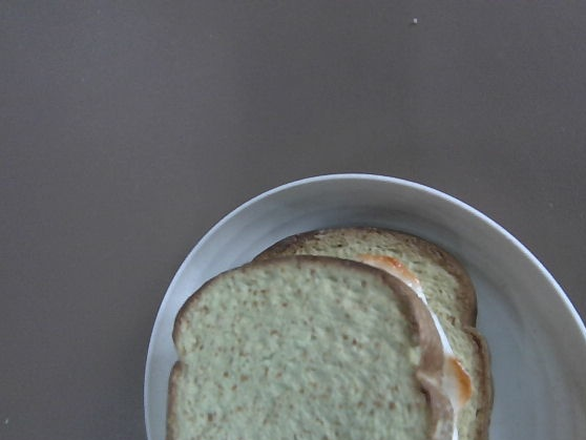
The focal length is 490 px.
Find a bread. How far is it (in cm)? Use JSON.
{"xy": [307, 394], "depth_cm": 15.8}
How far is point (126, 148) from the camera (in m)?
0.277
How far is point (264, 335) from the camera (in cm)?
16.6
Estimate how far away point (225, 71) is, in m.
0.251
